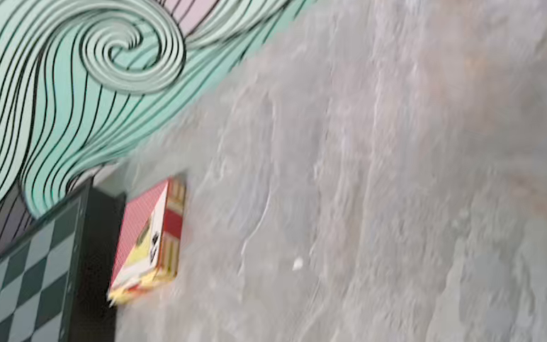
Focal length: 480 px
Which one is less deep in the scene, the spot at (290, 54) or the spot at (110, 89)?
The spot at (290, 54)
From this vantage point, how far off is the spot at (113, 269)?
0.473 metres
Between the spot at (106, 297) and the spot at (113, 269), what's the distance?
0.031 metres
What is the depth value of the spot at (476, 340)?
0.233 metres
Depth ordering question: the spot at (106, 297) in front of the spot at (419, 8) relative to the camera? Return a boolean.
False
From the camera's point of view, is the spot at (285, 212) more than 0.2 metres away? Return a boolean.
True
Give the 3D distance separating the spot at (419, 8) and the spot at (476, 340).
0.237 metres
